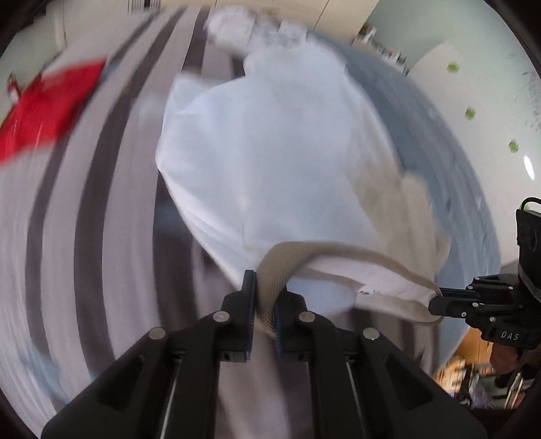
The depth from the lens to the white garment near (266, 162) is 21.6 cm.
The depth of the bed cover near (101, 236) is 16.7 cm.
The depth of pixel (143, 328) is 15.0 cm.
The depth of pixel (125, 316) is 14.8 cm.
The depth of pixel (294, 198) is 20.7 cm.
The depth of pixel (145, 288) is 16.4 cm.
